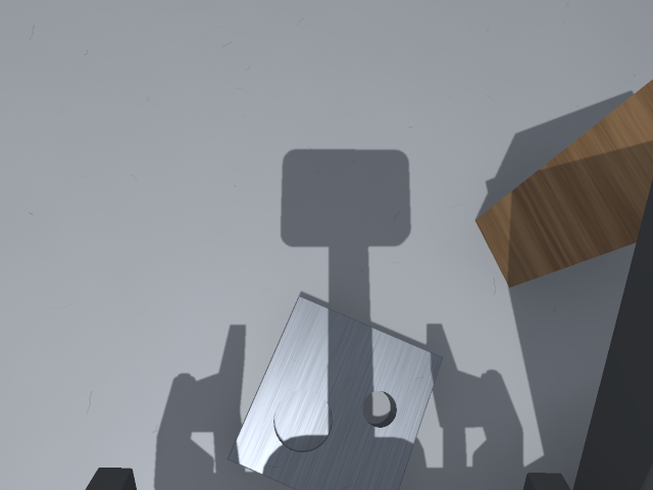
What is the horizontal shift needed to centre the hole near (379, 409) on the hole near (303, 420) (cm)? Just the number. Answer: 3.3
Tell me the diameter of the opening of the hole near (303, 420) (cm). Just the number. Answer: 2.4
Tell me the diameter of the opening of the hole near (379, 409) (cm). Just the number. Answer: 1.5
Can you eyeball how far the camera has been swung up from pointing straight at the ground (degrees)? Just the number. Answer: 15
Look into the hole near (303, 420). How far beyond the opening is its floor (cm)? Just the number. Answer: 0.3
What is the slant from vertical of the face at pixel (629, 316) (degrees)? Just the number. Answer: 0
